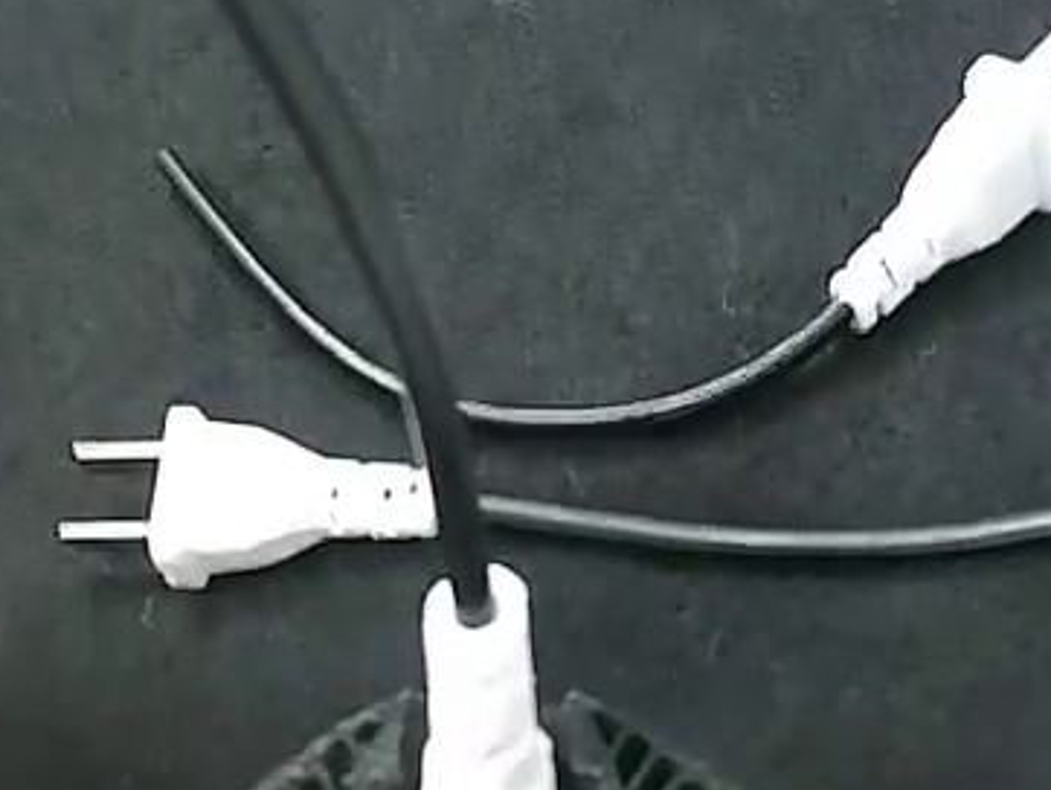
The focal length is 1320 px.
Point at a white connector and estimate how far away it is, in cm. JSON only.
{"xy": [991, 172], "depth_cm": 18.6}
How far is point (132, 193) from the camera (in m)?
0.218
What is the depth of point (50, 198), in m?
0.219
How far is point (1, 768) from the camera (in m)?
0.183
